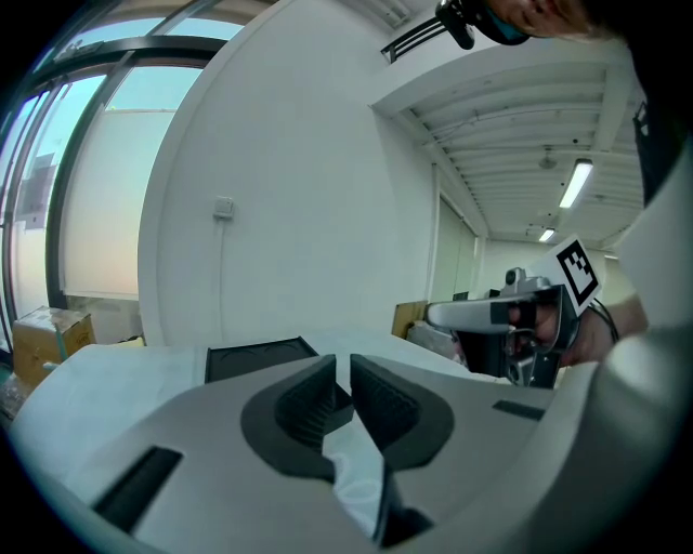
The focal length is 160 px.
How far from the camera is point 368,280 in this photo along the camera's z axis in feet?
3.85

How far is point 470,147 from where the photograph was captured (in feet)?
4.57

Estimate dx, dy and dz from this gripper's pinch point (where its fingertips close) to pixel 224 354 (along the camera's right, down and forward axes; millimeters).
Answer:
(-285, 125, 189)

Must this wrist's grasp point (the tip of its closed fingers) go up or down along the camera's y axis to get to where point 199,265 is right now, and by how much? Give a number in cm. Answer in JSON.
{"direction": "up", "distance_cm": 9.6}

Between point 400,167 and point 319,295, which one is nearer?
point 319,295

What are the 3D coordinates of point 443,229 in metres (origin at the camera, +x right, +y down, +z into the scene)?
(1.570, -0.751, 2.394)

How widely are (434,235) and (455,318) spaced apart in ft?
6.30

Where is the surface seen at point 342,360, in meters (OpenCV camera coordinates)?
(-0.013, 0.262, 0.469)

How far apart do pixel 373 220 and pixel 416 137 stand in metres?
1.18

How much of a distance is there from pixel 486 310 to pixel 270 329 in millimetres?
873

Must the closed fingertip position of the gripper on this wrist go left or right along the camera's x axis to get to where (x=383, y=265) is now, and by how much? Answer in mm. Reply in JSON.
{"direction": "right", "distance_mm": 280}

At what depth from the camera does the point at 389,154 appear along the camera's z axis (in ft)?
3.81

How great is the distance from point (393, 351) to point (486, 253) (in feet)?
17.30

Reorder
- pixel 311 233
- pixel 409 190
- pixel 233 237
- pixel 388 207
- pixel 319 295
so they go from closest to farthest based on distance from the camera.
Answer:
pixel 233 237, pixel 311 233, pixel 319 295, pixel 388 207, pixel 409 190

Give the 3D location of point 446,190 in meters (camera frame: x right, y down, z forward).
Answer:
(1.548, -1.323, 2.148)

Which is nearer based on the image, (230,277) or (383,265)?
(230,277)

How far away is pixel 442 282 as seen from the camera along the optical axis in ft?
8.54

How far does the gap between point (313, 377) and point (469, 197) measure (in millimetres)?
3535

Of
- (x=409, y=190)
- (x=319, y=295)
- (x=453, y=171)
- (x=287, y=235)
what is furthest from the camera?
(x=453, y=171)

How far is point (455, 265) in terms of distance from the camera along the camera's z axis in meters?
2.93

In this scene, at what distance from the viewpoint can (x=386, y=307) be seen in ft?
4.43

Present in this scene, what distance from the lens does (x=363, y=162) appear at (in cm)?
100.7

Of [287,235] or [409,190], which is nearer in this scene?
[287,235]

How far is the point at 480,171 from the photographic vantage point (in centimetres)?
175.6

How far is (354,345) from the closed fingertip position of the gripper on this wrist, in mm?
504

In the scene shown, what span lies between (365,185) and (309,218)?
0.50 m

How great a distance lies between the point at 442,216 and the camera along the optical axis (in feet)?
7.64
